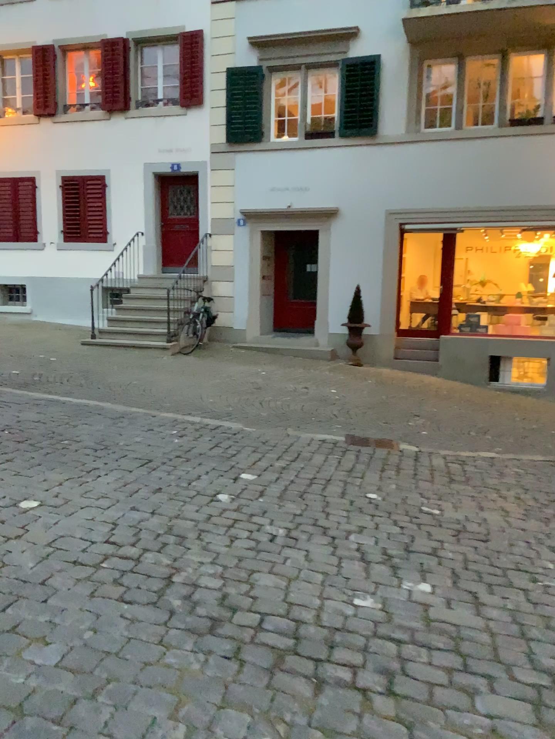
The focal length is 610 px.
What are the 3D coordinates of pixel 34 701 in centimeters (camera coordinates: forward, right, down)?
(189, -75, 105)

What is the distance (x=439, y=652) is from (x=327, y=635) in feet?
1.44

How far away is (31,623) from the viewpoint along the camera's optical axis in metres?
2.31

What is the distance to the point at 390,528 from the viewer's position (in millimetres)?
3730

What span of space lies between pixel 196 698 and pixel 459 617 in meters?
1.28

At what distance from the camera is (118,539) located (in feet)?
10.3

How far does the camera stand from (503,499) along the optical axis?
4543mm

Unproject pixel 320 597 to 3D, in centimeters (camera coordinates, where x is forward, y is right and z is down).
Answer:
(275, 20, 106)

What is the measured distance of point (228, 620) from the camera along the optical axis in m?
2.46

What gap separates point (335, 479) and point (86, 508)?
1.90 m

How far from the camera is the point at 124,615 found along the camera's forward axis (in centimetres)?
242

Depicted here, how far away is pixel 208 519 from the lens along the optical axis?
3564 mm

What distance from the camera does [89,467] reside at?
14.2ft

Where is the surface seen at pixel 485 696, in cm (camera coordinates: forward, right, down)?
(213, 73, 116)

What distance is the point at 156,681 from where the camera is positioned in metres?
2.03
